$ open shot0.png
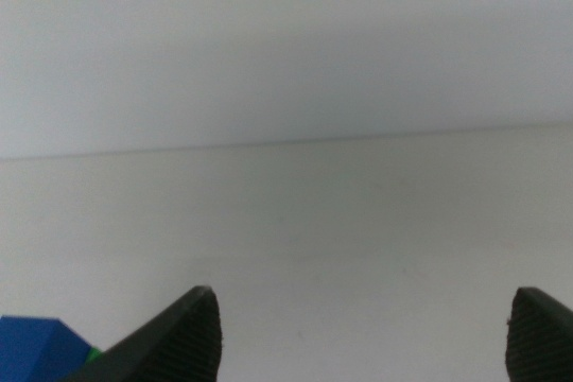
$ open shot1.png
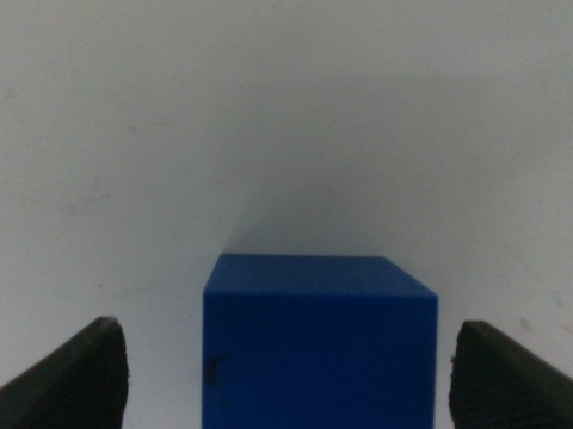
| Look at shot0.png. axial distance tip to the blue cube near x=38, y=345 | 8 inches |
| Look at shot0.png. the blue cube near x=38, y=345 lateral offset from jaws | left 9 inches |
